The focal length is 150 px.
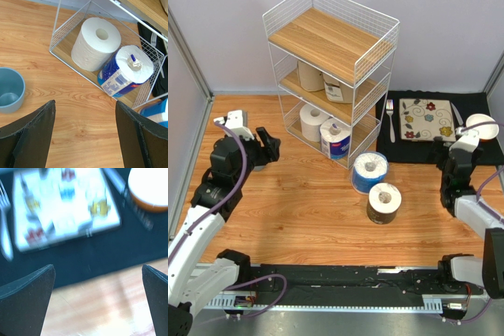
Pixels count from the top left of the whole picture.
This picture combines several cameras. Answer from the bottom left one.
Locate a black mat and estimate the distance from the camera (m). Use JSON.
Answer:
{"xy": [98, 255], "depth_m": 0.276}

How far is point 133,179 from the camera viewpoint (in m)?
0.28

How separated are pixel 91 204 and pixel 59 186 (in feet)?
0.31

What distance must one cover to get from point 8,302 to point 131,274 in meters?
0.23

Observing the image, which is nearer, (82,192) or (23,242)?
(23,242)

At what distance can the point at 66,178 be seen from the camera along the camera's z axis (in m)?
0.36

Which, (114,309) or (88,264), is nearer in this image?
(114,309)

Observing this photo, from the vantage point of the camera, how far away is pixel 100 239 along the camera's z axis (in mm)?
290

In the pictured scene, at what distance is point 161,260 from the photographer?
0.27 m

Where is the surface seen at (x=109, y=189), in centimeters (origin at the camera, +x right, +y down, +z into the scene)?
(5.7, -13.8, 33.0)

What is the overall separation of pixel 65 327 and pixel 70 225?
7.31 inches

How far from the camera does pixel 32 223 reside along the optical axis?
1.045 ft

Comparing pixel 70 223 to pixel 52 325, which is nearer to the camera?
pixel 52 325

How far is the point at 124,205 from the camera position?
31.8 centimetres

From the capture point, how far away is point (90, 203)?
323 millimetres

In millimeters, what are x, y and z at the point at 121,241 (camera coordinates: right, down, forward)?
(71, -20, 283)

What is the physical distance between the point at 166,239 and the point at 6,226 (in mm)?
325

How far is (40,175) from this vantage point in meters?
0.38
